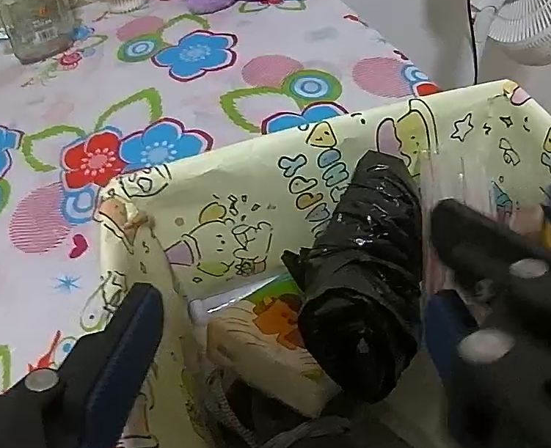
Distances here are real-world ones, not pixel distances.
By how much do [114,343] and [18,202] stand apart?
268mm

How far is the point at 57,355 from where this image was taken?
0.225m

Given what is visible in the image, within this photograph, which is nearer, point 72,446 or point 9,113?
point 72,446

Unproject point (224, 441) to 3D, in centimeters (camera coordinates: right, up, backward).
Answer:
(-2.2, -9.3, -17.7)

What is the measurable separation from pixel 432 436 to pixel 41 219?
0.274 metres

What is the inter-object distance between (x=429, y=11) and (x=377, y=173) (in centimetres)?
72.7

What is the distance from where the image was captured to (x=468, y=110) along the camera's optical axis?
18.9 cm

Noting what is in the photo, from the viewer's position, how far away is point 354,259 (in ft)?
0.506

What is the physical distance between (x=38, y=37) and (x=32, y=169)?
0.193 meters

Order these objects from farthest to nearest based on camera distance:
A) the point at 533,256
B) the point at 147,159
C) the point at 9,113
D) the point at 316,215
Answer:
1. the point at 9,113
2. the point at 147,159
3. the point at 316,215
4. the point at 533,256

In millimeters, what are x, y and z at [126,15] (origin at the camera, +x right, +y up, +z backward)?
(-183, 248, -483)

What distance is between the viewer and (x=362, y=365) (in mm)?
130

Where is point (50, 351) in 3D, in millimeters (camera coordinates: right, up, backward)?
(-127, -75, -227)

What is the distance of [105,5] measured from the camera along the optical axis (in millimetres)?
515

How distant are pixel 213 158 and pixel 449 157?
11.2 centimetres

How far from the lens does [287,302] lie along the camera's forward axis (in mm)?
176

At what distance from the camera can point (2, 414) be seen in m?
0.069

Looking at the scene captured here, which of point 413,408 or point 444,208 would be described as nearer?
point 444,208

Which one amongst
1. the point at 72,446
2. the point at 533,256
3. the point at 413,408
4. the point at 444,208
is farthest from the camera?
the point at 413,408

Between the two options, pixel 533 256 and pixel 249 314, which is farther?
pixel 249 314

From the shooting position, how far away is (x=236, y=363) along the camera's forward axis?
164 millimetres

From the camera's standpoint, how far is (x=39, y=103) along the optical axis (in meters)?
0.383

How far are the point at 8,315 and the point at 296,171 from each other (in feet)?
0.660
